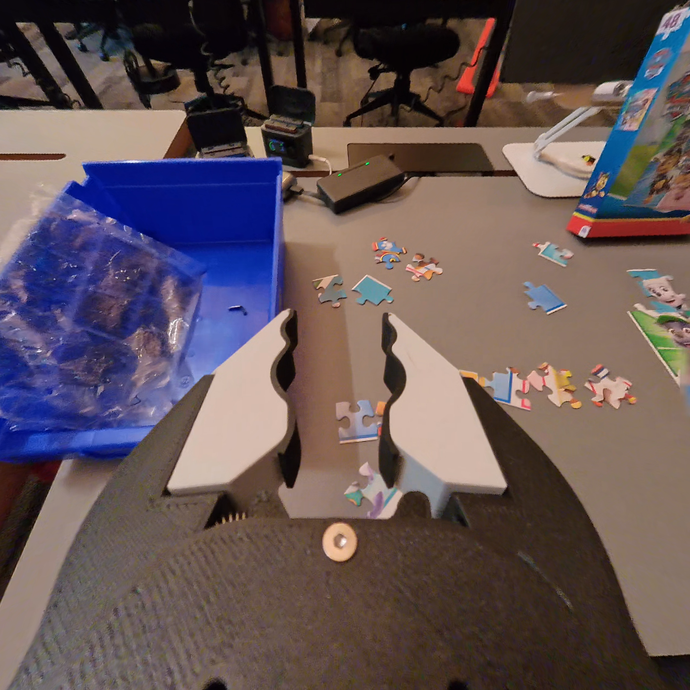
depth of the blue bin at <187, 201>
Give it in centimetres. Roughly is fine. -> 35
the depth at the black power brick at <358, 183> (centimetres)? Roughly is fine. -> 43
What's the distance to the spot at pixel <232, 211> from the camera position (centimetres)? Roughly is fine. -> 36
Looking at this photo, what's the depth of the grey table at <467, 239> (centimetres)? Roughly is fine. -> 41
What's the range from the camera to the partly joined puzzle at <661, 325> (centimetres)? Roughly is fine. -> 34
What's the depth of the colourful puzzle box at <642, 168> in this frame (centimetres)? Roughly is fine. -> 34
Which has more distance from the camera: the spot at pixel <574, 377> or the spot at pixel <220, 112>? -> spot at pixel <220, 112>
Estimate the camera's range to the spot at pixel <577, 119>. Give it in centimetres. Roughly is fine. -> 42
